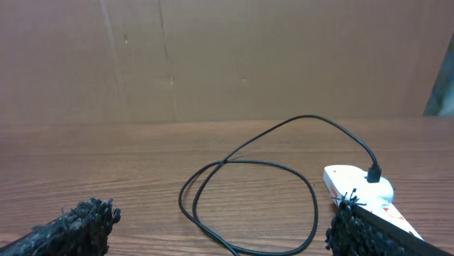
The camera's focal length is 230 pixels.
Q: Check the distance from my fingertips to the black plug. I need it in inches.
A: 10.6
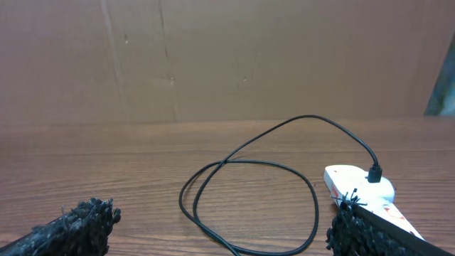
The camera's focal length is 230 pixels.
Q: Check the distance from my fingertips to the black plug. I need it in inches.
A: 10.6
